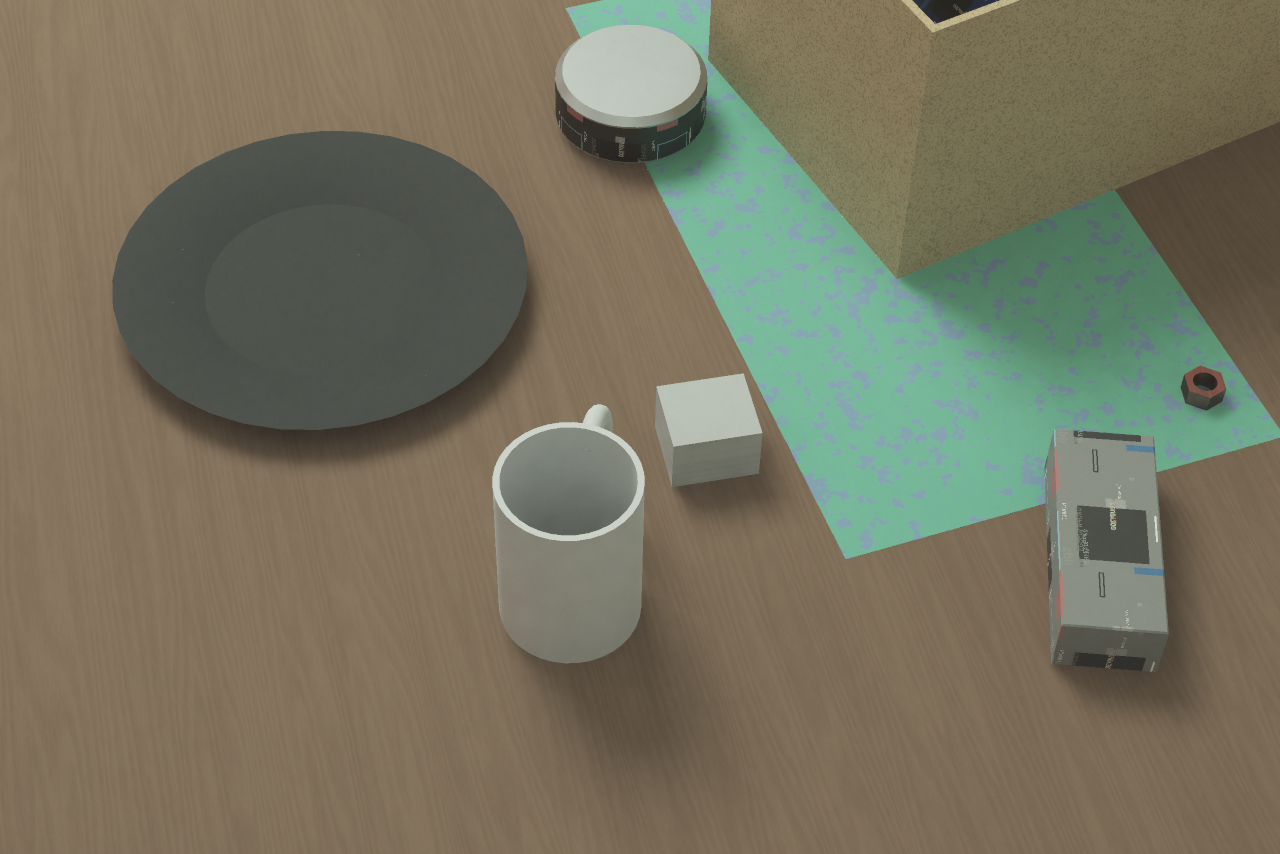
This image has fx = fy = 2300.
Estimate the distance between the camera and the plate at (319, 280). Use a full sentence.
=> Measured from the camera, the plate at (319, 280) is 1.22 metres away.
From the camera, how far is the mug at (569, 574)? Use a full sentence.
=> Relative to the camera, the mug at (569, 574) sits at a depth of 1.02 metres.
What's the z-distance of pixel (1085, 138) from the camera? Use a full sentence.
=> Pixel (1085, 138) is at a depth of 1.23 metres.
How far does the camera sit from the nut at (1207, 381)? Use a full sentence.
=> From the lens, the nut at (1207, 381) is about 1.18 metres away.
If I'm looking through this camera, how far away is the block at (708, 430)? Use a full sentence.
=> The distance between the lens and the block at (708, 430) is 1.12 metres.
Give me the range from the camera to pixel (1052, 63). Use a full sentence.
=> The range from the camera to pixel (1052, 63) is 1.17 metres.
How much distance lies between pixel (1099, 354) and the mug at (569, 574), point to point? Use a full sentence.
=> The Euclidean distance from pixel (1099, 354) to the mug at (569, 574) measures 0.34 metres.
